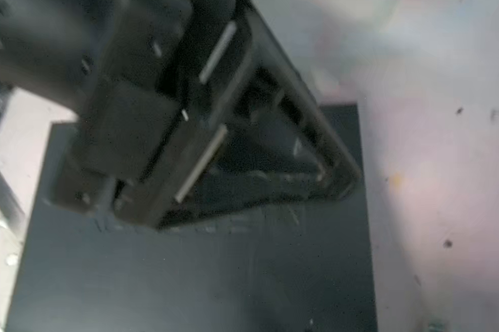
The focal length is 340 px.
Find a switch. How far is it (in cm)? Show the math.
Location: (199, 284)
Endpoints: (28, 232), (372, 269)
Apparent size = √((372 - 28)² + (269 - 232)²) = 346 px
Physical size ≈ 17.5 cm
Depth = focal length · physical size / apparent size = 340 · 17.5 / 346 = 17.2 cm
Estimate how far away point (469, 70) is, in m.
0.17
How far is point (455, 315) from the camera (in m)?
0.14
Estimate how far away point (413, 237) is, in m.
0.15
